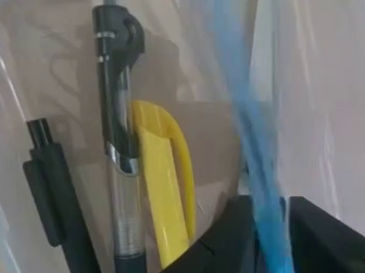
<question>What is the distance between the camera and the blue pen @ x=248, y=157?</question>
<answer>around 0.140 meters</answer>
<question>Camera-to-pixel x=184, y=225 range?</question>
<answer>around 0.129 meters</answer>
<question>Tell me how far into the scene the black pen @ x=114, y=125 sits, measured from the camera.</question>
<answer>around 0.123 meters</answer>
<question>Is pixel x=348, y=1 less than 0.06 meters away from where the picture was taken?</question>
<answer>no</answer>
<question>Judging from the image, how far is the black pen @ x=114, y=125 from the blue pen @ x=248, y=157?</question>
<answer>around 0.053 meters</answer>
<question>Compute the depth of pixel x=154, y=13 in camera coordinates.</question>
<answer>around 0.127 meters</answer>
